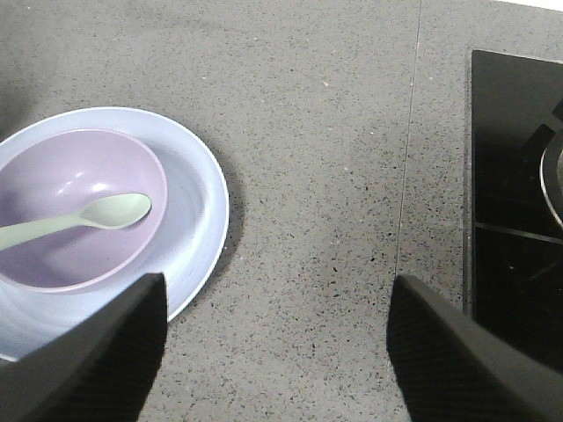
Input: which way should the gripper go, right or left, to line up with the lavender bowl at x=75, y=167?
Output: Left
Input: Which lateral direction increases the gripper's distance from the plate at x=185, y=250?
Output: Right
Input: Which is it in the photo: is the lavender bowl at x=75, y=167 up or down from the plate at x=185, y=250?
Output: Up
